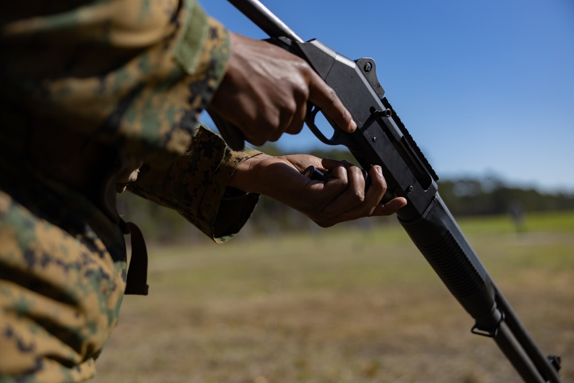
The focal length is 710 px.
Prompt: Of the black strap and the surface at column 34, row 74, which one is farther from the camera?
Response: the black strap

Prompt: Of the trigger guard and the surface at column 168, row 76, which one is farther from the camera?
Response: the trigger guard

Prompt: Please compute the straight-line distance between the black strap at column 137, row 263 and the trigger guard at column 317, row 130.
Response: 25.0 cm

Prompt: So how far away from us is the surface at column 179, row 169 in this picture?
Response: 87.6 cm

